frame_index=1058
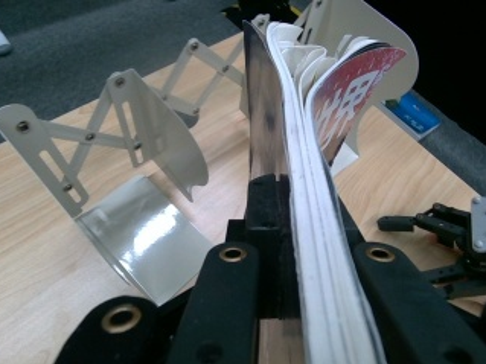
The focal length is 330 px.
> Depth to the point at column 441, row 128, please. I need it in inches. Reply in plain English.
Around 56.1 inches.
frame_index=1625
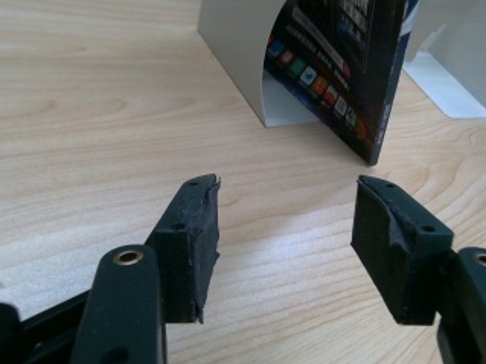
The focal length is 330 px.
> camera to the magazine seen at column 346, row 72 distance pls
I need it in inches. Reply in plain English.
Around 9.5 inches.
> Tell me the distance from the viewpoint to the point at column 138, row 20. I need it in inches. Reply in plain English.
Estimated at 11.7 inches.
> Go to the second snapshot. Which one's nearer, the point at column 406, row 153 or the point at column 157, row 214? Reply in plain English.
The point at column 157, row 214 sits closer.
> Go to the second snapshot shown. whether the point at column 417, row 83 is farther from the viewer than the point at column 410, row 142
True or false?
true
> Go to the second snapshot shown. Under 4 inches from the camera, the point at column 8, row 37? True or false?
false
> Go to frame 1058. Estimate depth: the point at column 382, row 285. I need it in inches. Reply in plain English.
I'd estimate 2.4 inches.
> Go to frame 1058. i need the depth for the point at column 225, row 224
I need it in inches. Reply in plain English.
About 15.0 inches from the camera.
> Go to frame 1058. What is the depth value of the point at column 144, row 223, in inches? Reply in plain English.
Maybe 14.6 inches.
